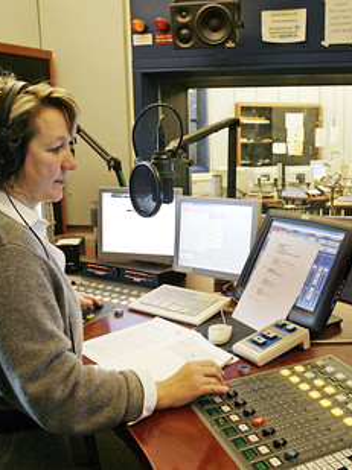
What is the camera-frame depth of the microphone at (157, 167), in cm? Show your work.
Edge pixels: (159, 102), (153, 216)
Actual span across the view ≈ 37.8 cm
Span in the image = √((159 - 153)² + (216 - 102)²) = 114 px
Focal length ≈ 470 px
Depth = focal length · actual span / span in the image = 470 · 37.8 / 114 = 155.8 cm
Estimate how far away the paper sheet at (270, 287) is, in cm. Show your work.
Edge pixels: (296, 236), (254, 329)
Actual span across the view ≈ 31.9 cm
Span in the image = √((296 - 254)² + (329 - 236)²) = 102 px
Depth = focal length · actual span / span in the image = 470 · 31.9 / 102 = 147.0 cm
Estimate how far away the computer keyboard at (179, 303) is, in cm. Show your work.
Edge pixels: (128, 306), (230, 298)
Actual span across the view ≈ 35.8 cm
Span in the image = √((230 - 128)² + (306 - 298)²) = 102 px
Depth = focal length · actual span / span in the image = 470 · 35.8 / 102 = 165.0 cm
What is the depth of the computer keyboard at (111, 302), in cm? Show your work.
Edge pixels: (74, 289), (148, 290)
Actual span across the view ≈ 29.4 cm
Span in the image = √((148 - 74)² + (290 - 289)²) = 74 px
Depth = focal length · actual span / span in the image = 470 · 29.4 / 74 = 186.7 cm
